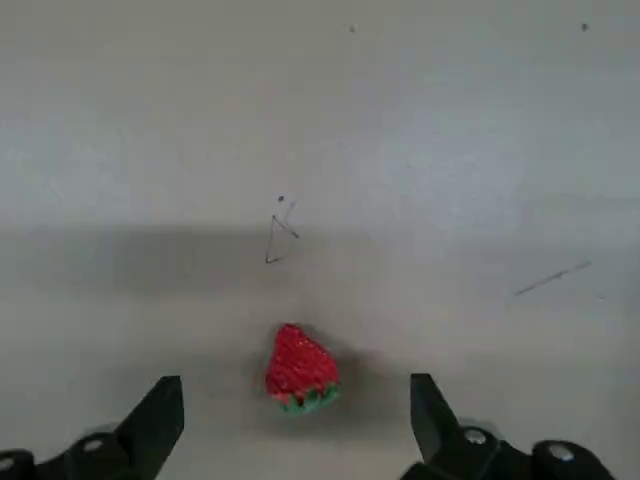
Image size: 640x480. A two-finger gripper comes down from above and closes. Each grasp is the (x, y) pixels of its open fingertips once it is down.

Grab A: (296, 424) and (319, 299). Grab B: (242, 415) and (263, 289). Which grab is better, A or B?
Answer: A

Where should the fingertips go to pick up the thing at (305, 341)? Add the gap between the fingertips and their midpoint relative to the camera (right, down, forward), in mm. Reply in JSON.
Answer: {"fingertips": [[264, 403], [335, 324]], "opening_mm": 49, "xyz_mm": [-10, 56, 176]}

